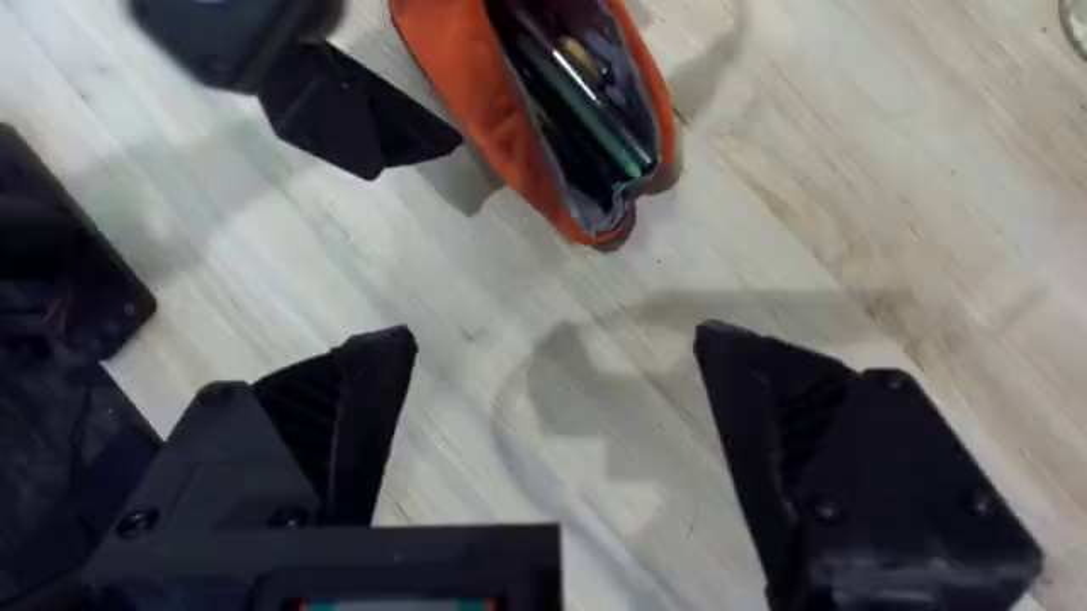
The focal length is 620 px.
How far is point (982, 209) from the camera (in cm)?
38.9
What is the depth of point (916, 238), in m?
0.396
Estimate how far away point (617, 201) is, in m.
0.390
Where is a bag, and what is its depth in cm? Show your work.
Pixel: (540, 70)
Edges: (476, 141), (636, 32)
Span in pixels = √((636 − 476)² + (141 − 32)²) = 194 px
Actual span ≈ 11.4 cm
Depth = focal length × actual span / span in pixels = 620 × 11.4 / 194 = 36.4 cm
